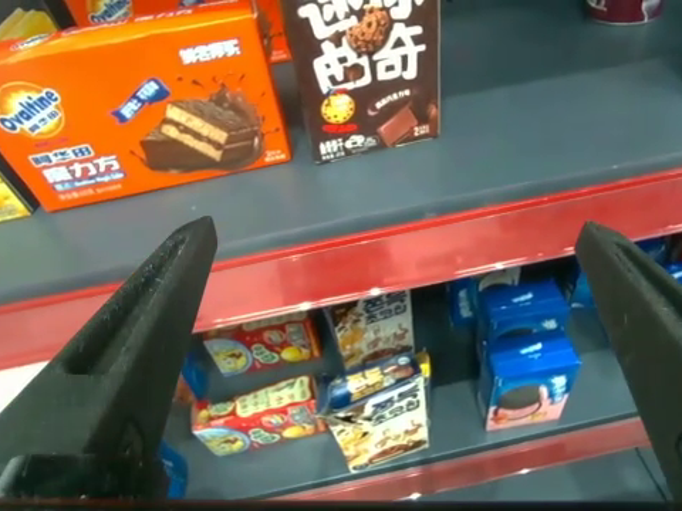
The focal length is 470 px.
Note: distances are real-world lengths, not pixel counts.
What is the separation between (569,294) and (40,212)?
2.079 feet

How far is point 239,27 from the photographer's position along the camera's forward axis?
26.2cm

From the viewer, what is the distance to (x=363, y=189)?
29.7 cm

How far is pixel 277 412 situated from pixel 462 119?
15.52 inches

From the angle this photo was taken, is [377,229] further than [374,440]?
No

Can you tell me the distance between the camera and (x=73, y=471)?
0.066m

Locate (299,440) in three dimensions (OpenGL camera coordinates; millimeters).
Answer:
(-54, -238, -597)

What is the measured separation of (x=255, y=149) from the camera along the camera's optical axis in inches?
12.46

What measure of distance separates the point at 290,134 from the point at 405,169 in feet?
0.317

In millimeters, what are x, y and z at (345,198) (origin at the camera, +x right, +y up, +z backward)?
(3, 36, -293)

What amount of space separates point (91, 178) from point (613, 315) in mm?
309

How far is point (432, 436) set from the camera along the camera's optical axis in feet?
1.905

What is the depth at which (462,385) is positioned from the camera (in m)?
0.616

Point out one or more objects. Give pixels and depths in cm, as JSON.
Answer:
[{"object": "shelf", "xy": [502, 149], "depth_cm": 31.2}]

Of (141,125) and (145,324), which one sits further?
(141,125)

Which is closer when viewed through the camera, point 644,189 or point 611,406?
point 644,189

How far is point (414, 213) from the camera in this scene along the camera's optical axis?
11.02 inches

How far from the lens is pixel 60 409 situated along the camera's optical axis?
7.2 cm
